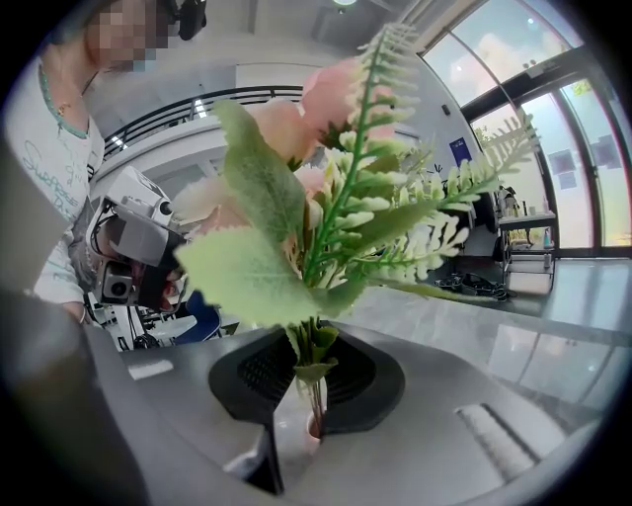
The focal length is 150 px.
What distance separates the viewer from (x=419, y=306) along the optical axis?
1.311 ft

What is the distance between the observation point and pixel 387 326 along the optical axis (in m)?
0.37

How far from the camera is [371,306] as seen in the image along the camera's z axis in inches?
19.82

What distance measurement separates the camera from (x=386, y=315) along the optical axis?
42.0 centimetres

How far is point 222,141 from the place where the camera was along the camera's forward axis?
1.44 m

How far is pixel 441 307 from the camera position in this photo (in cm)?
34.6

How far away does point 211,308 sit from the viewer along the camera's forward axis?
1.31 m

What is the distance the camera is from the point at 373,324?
0.40m

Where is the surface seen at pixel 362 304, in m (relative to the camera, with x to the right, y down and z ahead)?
(0.190, 0.220, 0.540)

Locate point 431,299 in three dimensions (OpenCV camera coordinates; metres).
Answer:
(0.392, 0.174, 0.410)

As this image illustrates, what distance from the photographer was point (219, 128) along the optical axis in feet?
4.61

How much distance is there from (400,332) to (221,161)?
281.5cm

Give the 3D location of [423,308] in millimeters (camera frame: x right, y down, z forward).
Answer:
(338, 189, 383)
